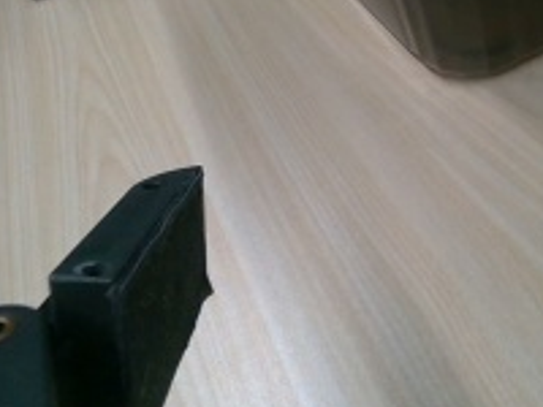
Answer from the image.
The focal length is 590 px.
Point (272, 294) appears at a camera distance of 0.202 m.
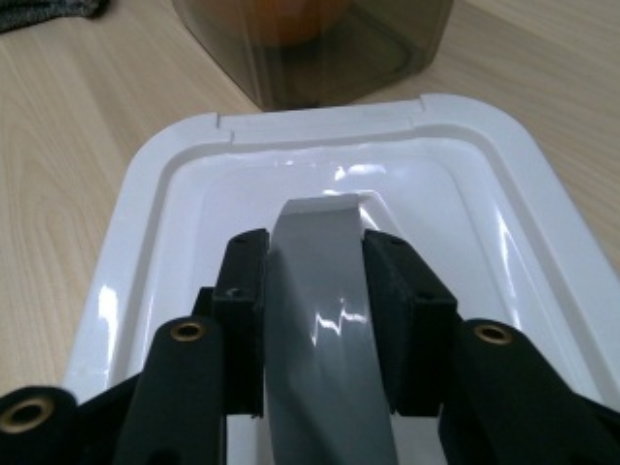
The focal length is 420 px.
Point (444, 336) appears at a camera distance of 0.072 m.
